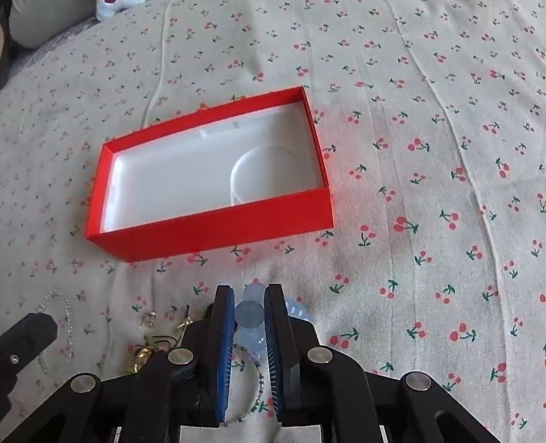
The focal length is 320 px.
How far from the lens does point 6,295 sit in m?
0.260

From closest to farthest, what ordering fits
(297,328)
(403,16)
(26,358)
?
(297,328) < (26,358) < (403,16)

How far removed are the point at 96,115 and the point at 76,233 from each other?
17.3 cm

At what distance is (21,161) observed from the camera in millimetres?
364

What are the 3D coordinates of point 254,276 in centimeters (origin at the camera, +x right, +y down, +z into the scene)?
(-1.3, 3.9, 22.2)

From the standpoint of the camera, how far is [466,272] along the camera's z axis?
18.7cm

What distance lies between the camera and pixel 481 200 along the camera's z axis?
0.205 meters

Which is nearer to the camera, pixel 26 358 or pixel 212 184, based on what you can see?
pixel 26 358

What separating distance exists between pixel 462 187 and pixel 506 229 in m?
0.048

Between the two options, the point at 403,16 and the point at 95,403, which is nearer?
the point at 95,403

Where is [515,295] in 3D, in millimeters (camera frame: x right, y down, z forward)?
(168, 51, 170)

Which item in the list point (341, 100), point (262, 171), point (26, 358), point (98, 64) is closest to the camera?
point (26, 358)

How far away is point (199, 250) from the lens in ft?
0.792

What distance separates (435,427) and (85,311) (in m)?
0.271

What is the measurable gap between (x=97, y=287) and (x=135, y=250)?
0.058m

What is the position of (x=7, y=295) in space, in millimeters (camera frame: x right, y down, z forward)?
(-296, 86, 260)

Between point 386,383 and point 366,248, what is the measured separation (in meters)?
0.152

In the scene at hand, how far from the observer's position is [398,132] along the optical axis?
246mm

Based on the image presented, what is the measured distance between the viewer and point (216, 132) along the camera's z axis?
24.5cm

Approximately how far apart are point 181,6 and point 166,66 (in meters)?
0.110

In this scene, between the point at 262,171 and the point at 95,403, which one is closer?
the point at 95,403

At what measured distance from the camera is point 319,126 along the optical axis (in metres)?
0.269

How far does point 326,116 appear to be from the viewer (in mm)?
268
